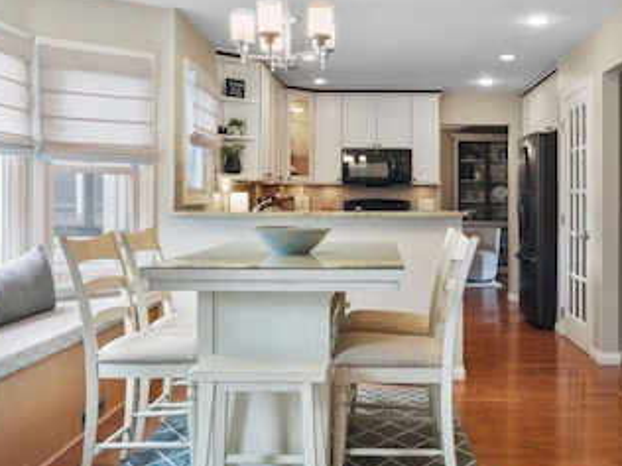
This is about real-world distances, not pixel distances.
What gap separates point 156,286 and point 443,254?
120 cm

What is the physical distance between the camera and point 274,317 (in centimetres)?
230

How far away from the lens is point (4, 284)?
3.38m

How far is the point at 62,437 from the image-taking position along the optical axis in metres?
3.14

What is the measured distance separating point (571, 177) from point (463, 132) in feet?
10.7

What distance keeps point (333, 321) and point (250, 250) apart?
47 cm

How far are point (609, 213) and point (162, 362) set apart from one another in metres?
3.27

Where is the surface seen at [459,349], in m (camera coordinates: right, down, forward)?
(0.97, 0.75, 4.22)

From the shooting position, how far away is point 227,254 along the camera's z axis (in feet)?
8.68

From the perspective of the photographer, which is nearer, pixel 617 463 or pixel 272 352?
pixel 272 352

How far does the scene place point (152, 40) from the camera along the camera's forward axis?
4285 mm

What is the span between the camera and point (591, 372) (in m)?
4.22

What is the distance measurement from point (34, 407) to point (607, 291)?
356 centimetres

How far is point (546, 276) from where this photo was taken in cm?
552

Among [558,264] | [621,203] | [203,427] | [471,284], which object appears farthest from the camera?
[471,284]

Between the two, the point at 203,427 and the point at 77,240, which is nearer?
the point at 203,427

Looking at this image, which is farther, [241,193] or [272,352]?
[241,193]

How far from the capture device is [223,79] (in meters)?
5.50

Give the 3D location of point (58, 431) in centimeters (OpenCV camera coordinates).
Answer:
(-111, 88, 311)

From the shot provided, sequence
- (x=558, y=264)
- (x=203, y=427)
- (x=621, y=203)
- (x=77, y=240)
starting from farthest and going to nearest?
(x=558, y=264) → (x=621, y=203) → (x=77, y=240) → (x=203, y=427)

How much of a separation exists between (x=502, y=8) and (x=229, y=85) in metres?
2.43

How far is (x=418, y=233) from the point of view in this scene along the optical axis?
404cm

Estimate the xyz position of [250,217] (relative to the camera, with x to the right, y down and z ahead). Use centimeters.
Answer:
(-35, -10, 409)
